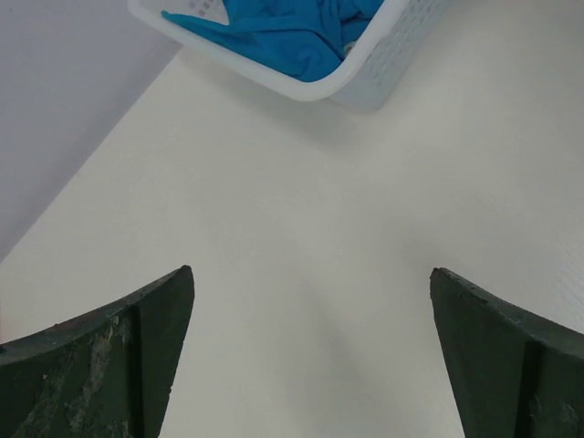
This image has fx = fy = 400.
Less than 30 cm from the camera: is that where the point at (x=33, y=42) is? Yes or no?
No
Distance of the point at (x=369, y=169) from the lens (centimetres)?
Roughly 34.4 cm.
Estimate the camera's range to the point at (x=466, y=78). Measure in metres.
I'd say 0.315 m.
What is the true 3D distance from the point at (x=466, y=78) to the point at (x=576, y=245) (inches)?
Just about 6.2 in.
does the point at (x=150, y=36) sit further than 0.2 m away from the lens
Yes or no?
Yes
